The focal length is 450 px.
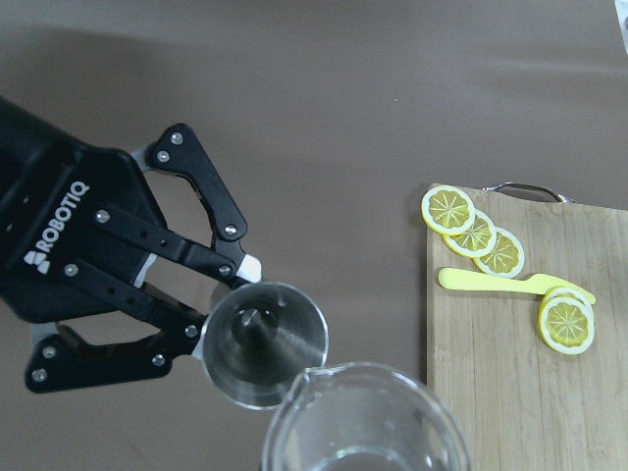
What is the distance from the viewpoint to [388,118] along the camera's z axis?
545 millimetres

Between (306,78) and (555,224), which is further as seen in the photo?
(306,78)

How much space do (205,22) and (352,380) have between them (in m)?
0.506

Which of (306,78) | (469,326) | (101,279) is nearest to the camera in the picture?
(101,279)

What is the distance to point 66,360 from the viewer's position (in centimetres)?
20.6

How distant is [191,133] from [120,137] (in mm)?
315

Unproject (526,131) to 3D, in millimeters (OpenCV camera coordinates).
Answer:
(264, -128, 567)

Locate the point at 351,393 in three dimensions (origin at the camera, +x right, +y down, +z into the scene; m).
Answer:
(0.016, 0.069, 0.197)

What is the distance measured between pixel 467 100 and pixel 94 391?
523 millimetres

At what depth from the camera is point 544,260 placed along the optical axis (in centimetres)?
48.9

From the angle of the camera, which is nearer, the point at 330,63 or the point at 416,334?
the point at 416,334

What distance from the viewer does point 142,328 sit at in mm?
425

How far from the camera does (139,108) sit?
0.503 meters

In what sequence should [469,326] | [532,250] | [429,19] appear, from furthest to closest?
[429,19] → [532,250] → [469,326]

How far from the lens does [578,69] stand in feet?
2.021

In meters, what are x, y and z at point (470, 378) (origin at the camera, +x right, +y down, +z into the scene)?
(0.149, 0.139, 0.436)

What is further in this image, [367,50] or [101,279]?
[367,50]

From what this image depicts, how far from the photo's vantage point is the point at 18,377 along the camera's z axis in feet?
1.303

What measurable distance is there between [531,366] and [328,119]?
34.3cm

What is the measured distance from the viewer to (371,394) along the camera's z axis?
0.200 m

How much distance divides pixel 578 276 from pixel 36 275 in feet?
1.639

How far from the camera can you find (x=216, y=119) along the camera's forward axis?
51.2 cm

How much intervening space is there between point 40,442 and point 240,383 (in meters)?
0.304
